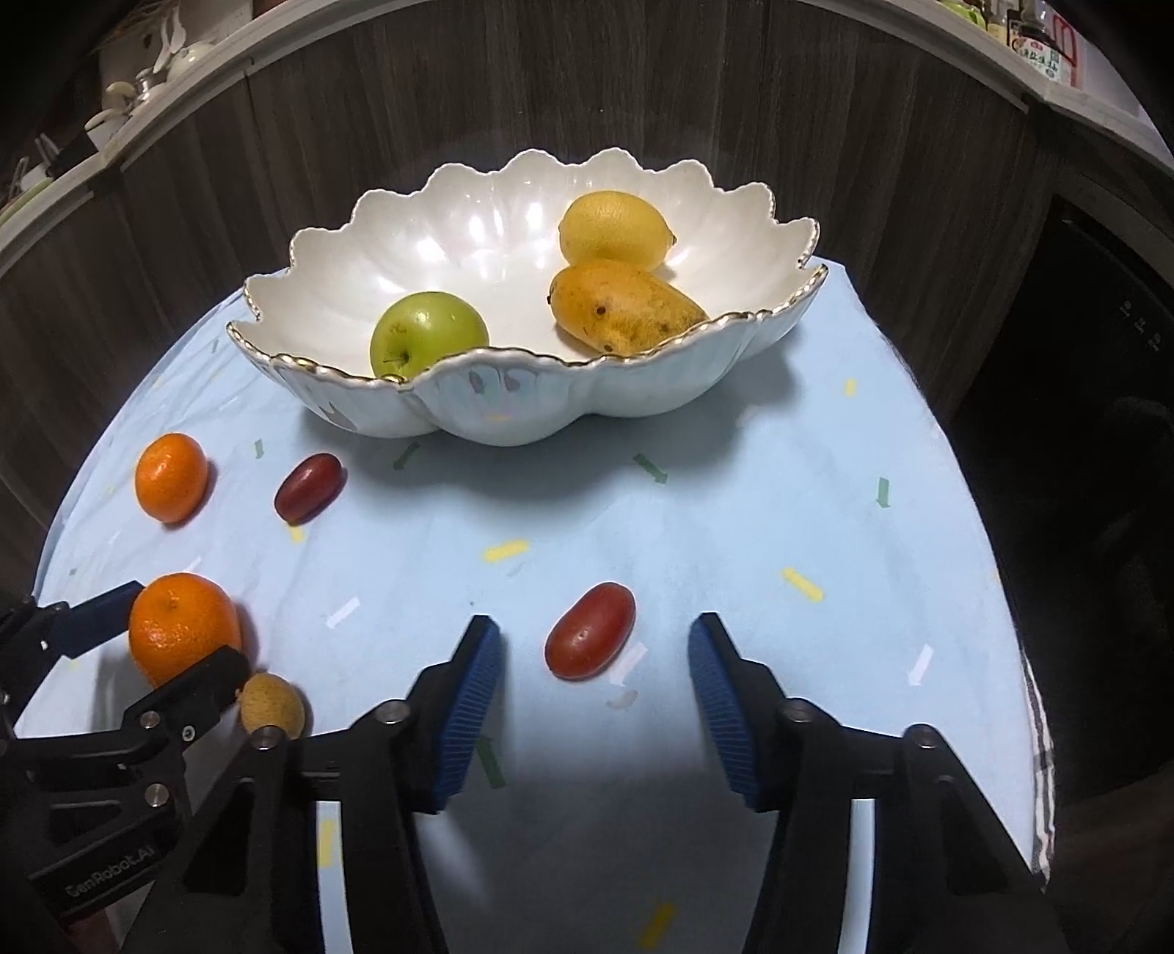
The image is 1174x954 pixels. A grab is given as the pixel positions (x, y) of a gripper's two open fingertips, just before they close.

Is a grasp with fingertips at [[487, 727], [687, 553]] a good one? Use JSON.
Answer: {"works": false, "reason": "blocked"}

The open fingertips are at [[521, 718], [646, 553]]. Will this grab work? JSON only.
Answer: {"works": false, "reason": "blocked"}

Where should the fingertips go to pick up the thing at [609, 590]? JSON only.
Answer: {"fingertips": [[503, 617], [685, 644]]}

